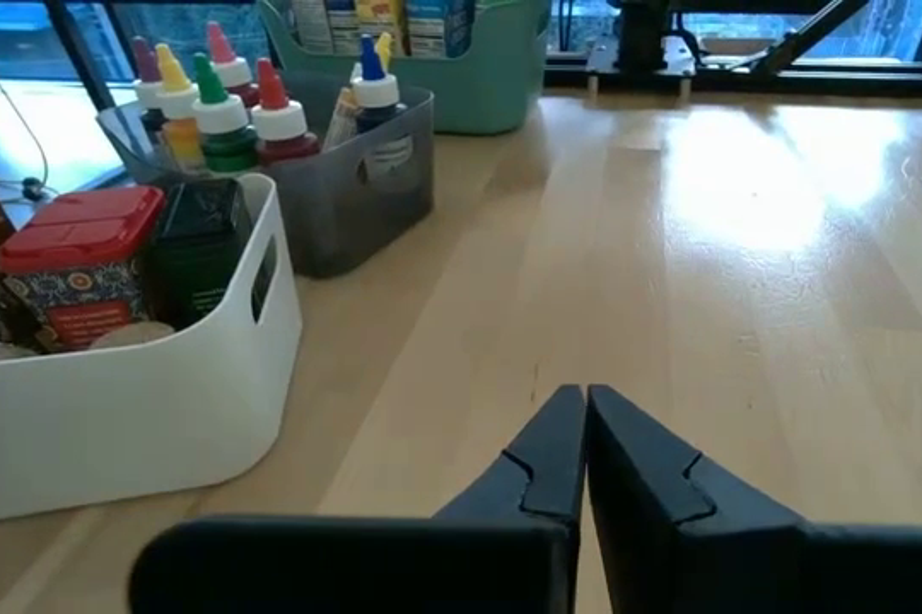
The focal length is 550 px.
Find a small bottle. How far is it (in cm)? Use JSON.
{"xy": [287, 142], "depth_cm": 31.1}
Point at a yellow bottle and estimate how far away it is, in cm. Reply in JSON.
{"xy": [180, 91], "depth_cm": 33.7}
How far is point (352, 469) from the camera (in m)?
0.23
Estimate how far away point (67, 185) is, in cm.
239.4
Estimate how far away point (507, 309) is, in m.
0.32
